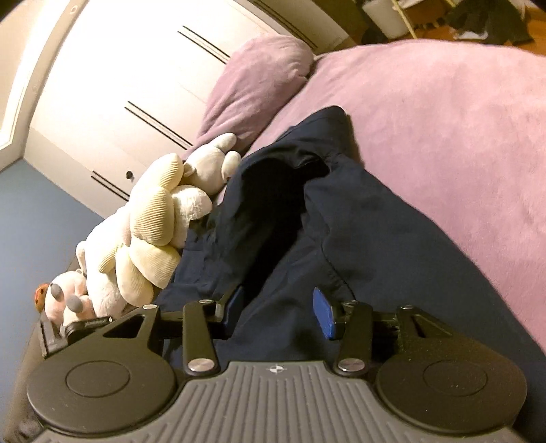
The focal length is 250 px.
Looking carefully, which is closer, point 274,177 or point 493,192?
point 493,192

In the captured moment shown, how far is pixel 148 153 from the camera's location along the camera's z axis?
6.614ft

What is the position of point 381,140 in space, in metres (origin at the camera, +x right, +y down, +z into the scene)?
(0.105, -0.092, 0.231)

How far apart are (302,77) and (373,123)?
49.5 cm

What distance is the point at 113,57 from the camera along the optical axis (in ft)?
4.679

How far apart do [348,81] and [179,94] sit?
1870 millimetres

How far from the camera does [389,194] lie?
16.1 centimetres

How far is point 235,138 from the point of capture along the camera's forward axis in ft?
2.365

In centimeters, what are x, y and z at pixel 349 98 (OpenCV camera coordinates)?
(11.2, -20.7, 34.9)

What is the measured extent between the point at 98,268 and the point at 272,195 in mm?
848

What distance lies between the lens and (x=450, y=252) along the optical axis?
4.45 inches

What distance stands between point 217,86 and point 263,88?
20.9cm

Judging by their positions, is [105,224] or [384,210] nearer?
[384,210]

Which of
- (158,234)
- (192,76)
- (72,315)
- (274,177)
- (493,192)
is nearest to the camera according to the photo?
(493,192)

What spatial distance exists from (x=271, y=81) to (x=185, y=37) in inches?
61.50

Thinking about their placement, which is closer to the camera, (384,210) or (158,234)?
(384,210)

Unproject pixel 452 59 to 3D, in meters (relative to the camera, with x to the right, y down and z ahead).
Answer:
(0.198, -0.194, 0.184)

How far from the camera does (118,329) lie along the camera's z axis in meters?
0.071

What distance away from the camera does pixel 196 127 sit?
195.4 centimetres

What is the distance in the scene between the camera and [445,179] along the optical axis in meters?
0.146

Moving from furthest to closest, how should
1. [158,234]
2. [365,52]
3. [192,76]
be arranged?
[192,76]
[158,234]
[365,52]

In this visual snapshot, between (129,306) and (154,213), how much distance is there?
566 millimetres

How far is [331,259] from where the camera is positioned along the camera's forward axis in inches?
5.92
